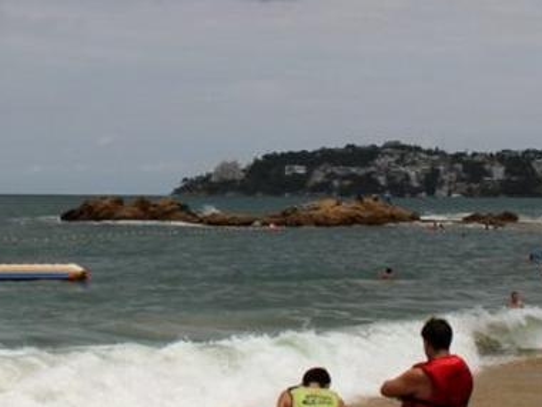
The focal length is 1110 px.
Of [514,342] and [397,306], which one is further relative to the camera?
[397,306]

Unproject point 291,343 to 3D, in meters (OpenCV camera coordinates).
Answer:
(0.35, 2.45, 19.68)

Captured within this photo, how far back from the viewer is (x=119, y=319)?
1093 inches

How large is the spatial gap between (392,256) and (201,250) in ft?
33.4

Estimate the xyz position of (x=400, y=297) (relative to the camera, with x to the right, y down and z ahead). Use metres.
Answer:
(4.05, 2.97, 35.71)

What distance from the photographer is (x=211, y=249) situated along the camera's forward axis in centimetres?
6205

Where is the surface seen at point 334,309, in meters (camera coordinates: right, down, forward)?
(1.75, 2.93, 31.29)

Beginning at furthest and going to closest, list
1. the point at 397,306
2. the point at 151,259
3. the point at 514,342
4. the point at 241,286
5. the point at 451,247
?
1. the point at 451,247
2. the point at 151,259
3. the point at 241,286
4. the point at 397,306
5. the point at 514,342

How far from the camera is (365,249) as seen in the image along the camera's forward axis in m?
64.6

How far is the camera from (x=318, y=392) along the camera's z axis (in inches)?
296

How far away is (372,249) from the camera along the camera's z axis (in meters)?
64.8

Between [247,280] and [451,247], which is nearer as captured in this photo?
[247,280]

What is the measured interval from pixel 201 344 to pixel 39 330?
645 cm

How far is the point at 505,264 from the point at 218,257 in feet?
44.8

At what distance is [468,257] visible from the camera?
58.7 metres

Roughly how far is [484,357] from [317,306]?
10.1 meters

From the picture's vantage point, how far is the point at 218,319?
92.0 feet

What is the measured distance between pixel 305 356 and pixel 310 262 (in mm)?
34022

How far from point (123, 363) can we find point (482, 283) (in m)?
27.7

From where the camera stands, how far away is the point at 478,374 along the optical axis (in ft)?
64.8

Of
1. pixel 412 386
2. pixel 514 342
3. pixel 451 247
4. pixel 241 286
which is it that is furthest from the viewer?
pixel 451 247

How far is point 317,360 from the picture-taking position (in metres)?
19.0

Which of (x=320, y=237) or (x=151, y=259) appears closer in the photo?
(x=151, y=259)
